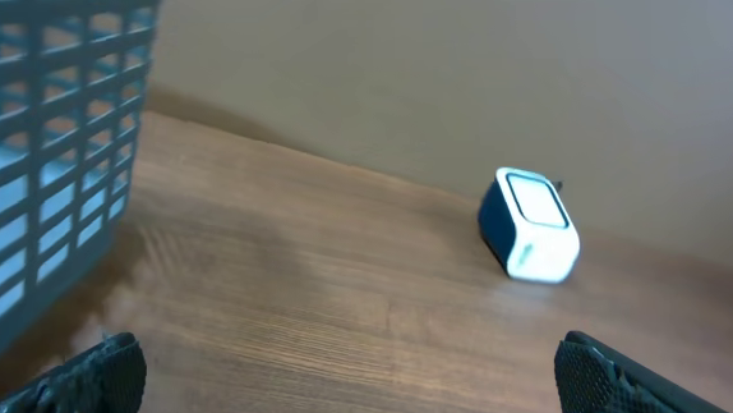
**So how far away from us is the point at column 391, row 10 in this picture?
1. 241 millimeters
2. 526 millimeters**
2. 526 millimeters

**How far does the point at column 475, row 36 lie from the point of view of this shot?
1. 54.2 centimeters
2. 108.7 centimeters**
1. 54.2 centimeters

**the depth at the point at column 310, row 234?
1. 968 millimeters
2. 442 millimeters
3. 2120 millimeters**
2. 442 millimeters

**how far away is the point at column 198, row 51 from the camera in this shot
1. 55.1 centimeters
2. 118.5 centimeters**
1. 55.1 centimeters

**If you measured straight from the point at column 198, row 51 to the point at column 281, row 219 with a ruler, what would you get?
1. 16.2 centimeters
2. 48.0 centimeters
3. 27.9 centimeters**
3. 27.9 centimeters

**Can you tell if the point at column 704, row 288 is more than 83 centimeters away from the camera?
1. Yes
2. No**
2. No

